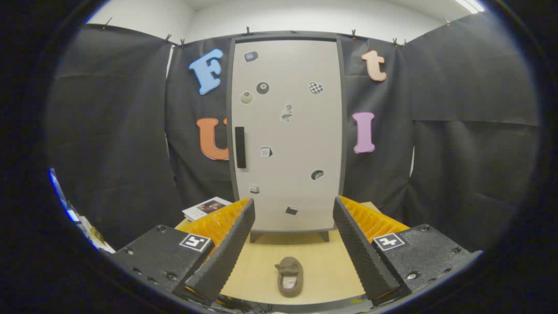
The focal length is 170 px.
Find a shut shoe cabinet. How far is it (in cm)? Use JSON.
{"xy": [288, 137], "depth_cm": 52.5}
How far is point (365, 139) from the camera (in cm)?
109.4
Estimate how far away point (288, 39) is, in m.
0.482
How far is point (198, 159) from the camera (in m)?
1.038
